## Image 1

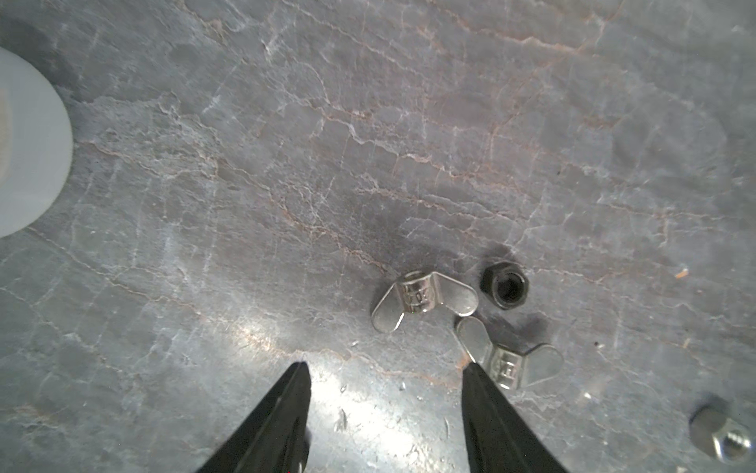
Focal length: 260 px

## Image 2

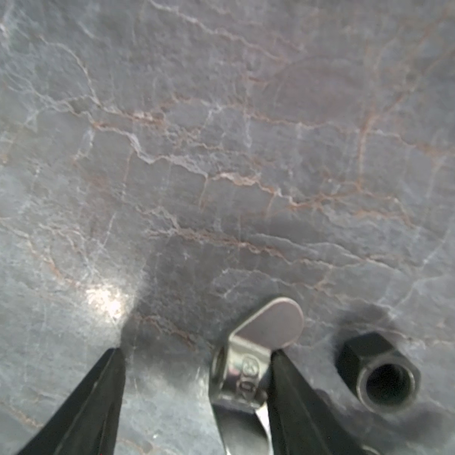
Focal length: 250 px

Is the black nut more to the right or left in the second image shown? Right.
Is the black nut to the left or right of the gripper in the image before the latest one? Right.
